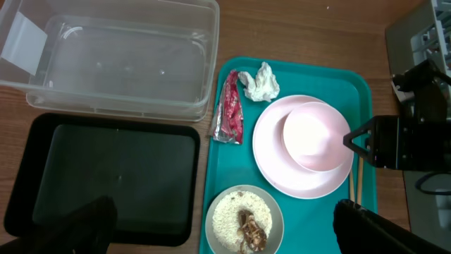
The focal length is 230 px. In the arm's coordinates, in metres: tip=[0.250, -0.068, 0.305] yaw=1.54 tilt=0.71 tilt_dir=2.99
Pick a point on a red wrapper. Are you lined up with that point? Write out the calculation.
Red wrapper: at (226, 130)
Going straight down, the gripper lands at: (206, 190)
Error right in the image ≈ 0.031 m
Error up in the image ≈ 0.098 m
Image right, in the arm's axes = (cos(yaw), sin(yaw)) = (cos(1.54), sin(1.54)) = (0.031, 1.000)
Image up, in the arm's axes = (-sin(yaw), cos(yaw)) = (-1.000, 0.031)
Move = error right · image right + error up · image up = 0.031 · (0.031, 1.000) + 0.098 · (-1.000, 0.031) = (-0.097, 0.034) m
Goal = tip + move = (0.250, -0.068) + (-0.097, 0.034) = (0.153, -0.034) m
Distance to move = √((-0.097)² + 0.034²) = 0.103 m
Lined up (within 0.02 m)? 0.103 ≥ 0.02, so no
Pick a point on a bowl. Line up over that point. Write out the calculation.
Bowl: at (315, 126)
Going straight down, the gripper lands at: (206, 190)
Error right in the image ≈ 0.201 m
Error up in the image ≈ 0.116 m
Image right, in the arm's axes = (cos(yaw), sin(yaw)) = (cos(1.54), sin(1.54)) = (0.031, 1.000)
Image up, in the arm's axes = (-sin(yaw), cos(yaw)) = (-1.000, 0.031)
Move = error right · image right + error up · image up = 0.201 · (0.031, 1.000) + 0.116 · (-1.000, 0.031) = (-0.110, 0.205) m
Goal = tip + move = (0.250, -0.068) + (-0.110, 0.205) = (0.140, 0.137) m
Distance to move = √((-0.110)² + 0.205²) = 0.233 m
Lined up to begin with (within 0.02 m)? 0.233 ≥ 0.02, so no
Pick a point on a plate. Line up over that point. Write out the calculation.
Plate: at (306, 184)
Going straight down, the gripper lands at: (206, 190)
Error right in the image ≈ 0.177 m
Error up in the image ≈ 0.010 m
Image right, in the arm's axes = (cos(yaw), sin(yaw)) = (cos(1.54), sin(1.54)) = (0.031, 1.000)
Image up, in the arm's axes = (-sin(yaw), cos(yaw)) = (-1.000, 0.031)
Move = error right · image right + error up · image up = 0.177 · (0.031, 1.000) + 0.010 · (-1.000, 0.031) = (-0.005, 0.177) m
Goal = tip + move = (0.250, -0.068) + (-0.005, 0.177) = (0.245, 0.109) m
Distance to move = √((-0.005)² + 0.177²) = 0.177 m
Lined up to begin with (within 0.02 m)? 0.177 ≥ 0.02, so no
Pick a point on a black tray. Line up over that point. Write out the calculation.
Black tray: at (93, 157)
Going straight down, the gripper lands at: (206, 190)
Error right in the image ≈ -0.195 m
Error up in the image ≈ 0.051 m
Image right, in the arm's axes = (cos(yaw), sin(yaw)) = (cos(1.54), sin(1.54)) = (0.031, 1.000)
Image up, in the arm's axes = (-sin(yaw), cos(yaw)) = (-1.000, 0.031)
Move = error right · image right + error up · image up = -0.195 · (0.031, 1.000) + 0.051 · (-1.000, 0.031) = (-0.057, -0.193) m
Goal = tip + move = (0.250, -0.068) + (-0.057, -0.193) = (0.193, -0.261) m
Distance to move = √((-0.057)² + (-0.193)²) = 0.201 m
Lined up to begin with (within 0.02 m)? 0.201 ≥ 0.02, so no
